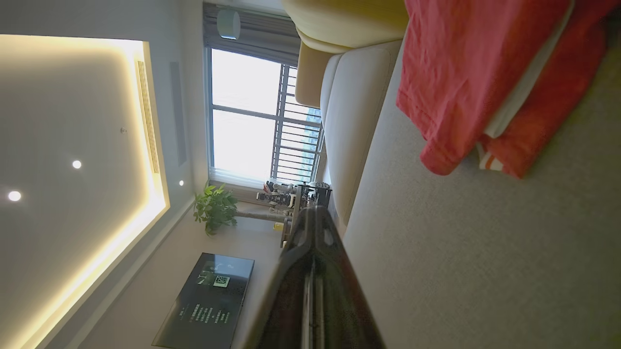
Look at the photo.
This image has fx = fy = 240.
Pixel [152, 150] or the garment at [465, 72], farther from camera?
Pixel [152, 150].

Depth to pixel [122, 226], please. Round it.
2.9 meters.

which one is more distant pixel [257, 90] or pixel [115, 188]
Pixel [257, 90].

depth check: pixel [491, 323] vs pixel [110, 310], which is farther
Pixel [110, 310].

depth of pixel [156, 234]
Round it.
3.4 meters.

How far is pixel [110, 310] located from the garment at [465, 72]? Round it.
3.6 meters.

